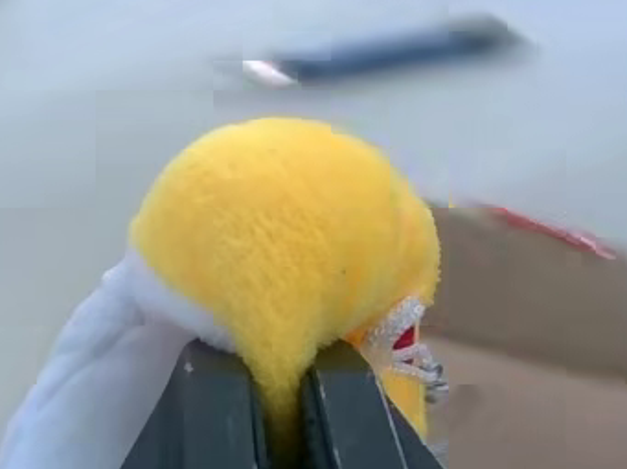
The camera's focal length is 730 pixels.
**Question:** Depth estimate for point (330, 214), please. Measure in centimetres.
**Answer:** Roughly 9.0 centimetres.

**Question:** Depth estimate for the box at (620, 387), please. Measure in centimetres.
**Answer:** Roughly 25.3 centimetres.

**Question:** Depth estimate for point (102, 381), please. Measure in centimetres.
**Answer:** Roughly 9.3 centimetres.

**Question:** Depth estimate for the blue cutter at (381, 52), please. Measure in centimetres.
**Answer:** Roughly 38.4 centimetres.

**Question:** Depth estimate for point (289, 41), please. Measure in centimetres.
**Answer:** Roughly 39.5 centimetres.

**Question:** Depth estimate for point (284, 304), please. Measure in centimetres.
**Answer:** Roughly 8.1 centimetres.

